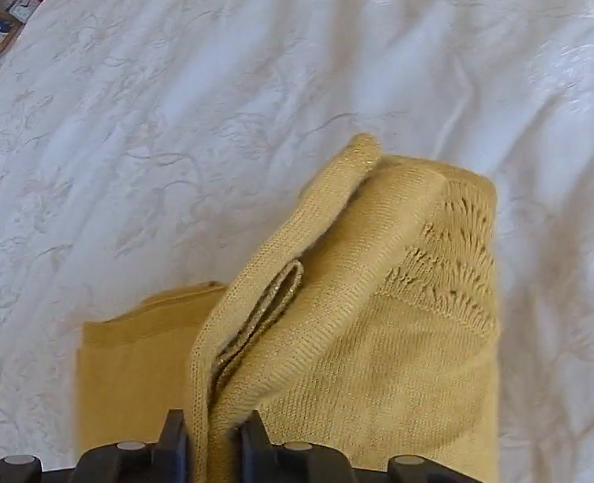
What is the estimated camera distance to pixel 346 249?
14.1cm

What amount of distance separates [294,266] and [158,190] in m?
0.286

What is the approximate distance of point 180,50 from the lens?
499 mm

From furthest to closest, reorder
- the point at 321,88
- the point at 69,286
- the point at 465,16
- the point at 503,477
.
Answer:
the point at 69,286 > the point at 321,88 > the point at 465,16 > the point at 503,477

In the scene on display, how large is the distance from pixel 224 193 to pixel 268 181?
37mm

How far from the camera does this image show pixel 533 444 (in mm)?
187

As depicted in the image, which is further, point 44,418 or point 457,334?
point 44,418

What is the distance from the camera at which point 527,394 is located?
19.9 cm

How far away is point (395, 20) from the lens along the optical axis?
0.339 m

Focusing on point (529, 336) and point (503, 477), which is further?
point (529, 336)

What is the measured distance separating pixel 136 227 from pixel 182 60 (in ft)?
0.638

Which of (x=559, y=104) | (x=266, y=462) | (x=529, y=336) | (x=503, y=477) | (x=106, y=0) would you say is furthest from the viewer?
(x=106, y=0)

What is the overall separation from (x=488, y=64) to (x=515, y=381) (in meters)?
0.181

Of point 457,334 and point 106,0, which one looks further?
point 106,0

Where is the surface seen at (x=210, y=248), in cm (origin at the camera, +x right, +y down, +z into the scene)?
(-5.7, 0.4, 33.8)

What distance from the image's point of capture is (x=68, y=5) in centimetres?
82.5

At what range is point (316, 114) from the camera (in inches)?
13.51

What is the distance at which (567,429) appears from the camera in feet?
0.596

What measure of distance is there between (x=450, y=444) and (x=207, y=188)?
0.266 metres

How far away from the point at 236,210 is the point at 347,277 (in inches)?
8.44

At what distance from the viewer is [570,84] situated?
248mm

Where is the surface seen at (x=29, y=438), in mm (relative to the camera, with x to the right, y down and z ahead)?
(-215, 159, 353)

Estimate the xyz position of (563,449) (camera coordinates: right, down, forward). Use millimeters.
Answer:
(114, 80, 179)
